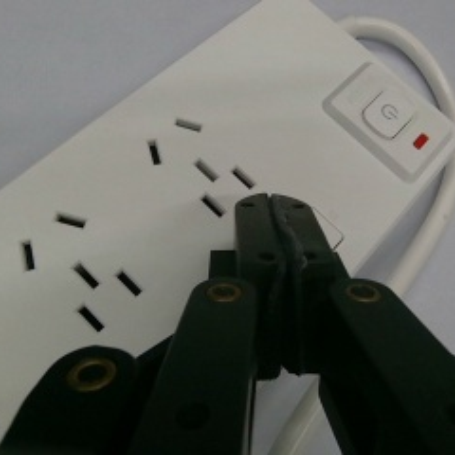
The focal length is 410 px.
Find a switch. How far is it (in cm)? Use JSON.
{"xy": [389, 110], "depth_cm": 13.4}
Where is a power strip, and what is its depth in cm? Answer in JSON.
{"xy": [65, 270], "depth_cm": 10.6}
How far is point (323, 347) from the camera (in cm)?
7.9
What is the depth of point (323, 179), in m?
0.125
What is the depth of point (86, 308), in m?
0.105
